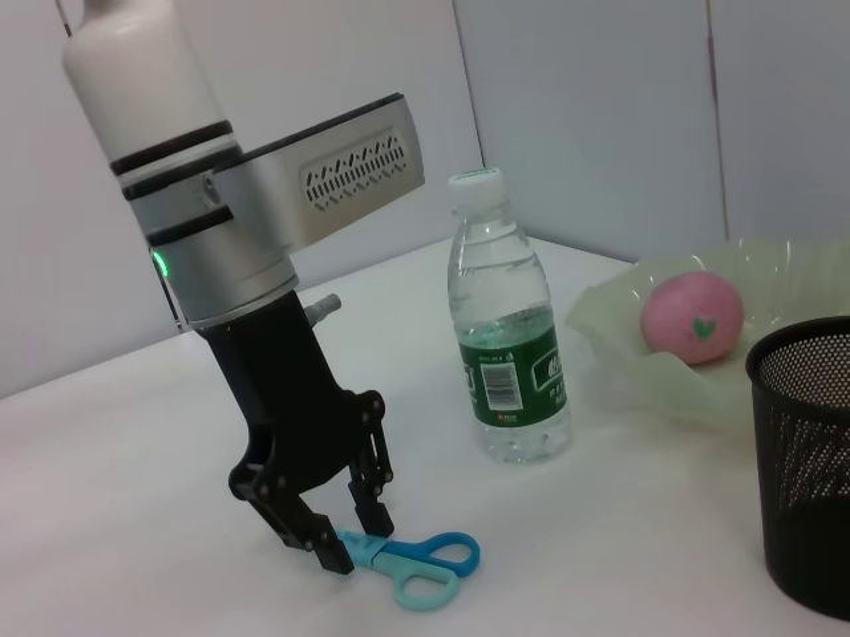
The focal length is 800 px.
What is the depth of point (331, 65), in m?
0.887
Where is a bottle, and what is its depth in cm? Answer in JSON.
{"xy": [506, 345], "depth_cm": 46.2}
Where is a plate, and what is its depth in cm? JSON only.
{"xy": [624, 351], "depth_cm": 54.3}
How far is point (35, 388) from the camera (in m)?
0.814
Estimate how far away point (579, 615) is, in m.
0.369
